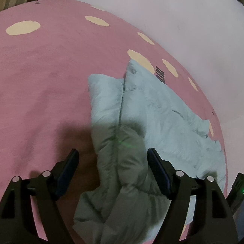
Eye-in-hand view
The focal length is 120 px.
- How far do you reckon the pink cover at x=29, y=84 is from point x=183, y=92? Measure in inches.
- 19.0 in.
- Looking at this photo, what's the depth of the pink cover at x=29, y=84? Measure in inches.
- 4.2 in.
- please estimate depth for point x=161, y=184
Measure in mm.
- 75 mm.
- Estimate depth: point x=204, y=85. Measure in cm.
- 67.4 cm.
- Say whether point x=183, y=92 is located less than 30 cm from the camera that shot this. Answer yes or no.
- No.
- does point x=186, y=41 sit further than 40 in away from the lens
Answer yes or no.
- No.
